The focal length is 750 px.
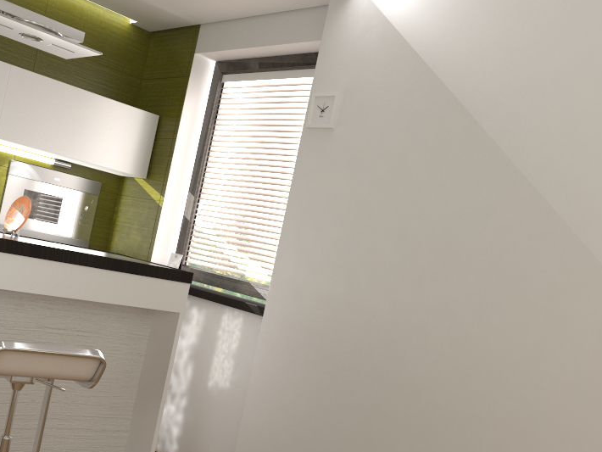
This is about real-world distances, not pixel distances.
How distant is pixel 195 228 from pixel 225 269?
44cm

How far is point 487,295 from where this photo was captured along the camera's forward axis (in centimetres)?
302

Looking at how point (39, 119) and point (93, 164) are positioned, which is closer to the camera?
point (39, 119)

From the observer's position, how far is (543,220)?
115 inches

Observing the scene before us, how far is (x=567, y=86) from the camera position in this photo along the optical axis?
296cm

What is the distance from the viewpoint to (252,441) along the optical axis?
374 cm

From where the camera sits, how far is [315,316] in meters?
3.61

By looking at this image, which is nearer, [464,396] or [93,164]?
[464,396]

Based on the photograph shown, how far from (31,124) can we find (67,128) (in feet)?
0.77

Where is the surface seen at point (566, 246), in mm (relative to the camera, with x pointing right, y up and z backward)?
(973, -77, -2837)

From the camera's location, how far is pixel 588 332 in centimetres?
272

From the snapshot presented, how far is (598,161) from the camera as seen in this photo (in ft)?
9.25

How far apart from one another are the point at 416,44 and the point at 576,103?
85 centimetres

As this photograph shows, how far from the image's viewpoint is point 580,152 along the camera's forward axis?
2.87m

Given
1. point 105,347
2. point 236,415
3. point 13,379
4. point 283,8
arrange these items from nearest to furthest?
point 13,379 < point 105,347 < point 236,415 < point 283,8

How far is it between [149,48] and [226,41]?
2.81ft

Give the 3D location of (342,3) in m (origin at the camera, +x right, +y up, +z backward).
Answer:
(0.20, 1.12, -3.88)

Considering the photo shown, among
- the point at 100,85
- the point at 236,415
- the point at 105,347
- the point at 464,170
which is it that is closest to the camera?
the point at 464,170

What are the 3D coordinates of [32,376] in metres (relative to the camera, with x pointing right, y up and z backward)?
(-0.87, -0.49, -2.37)

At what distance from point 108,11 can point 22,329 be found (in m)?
2.68

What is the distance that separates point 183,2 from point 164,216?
1336 millimetres

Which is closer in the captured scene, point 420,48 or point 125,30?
point 420,48

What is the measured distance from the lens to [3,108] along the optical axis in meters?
4.26
